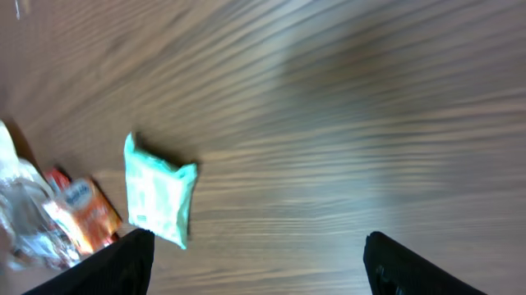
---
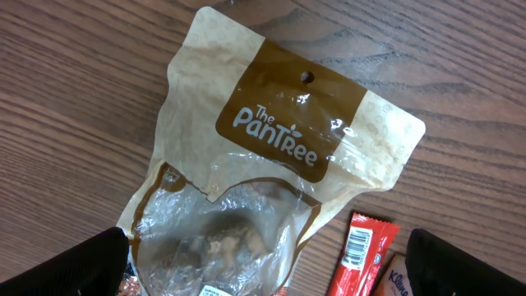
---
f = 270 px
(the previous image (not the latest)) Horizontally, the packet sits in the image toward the left.
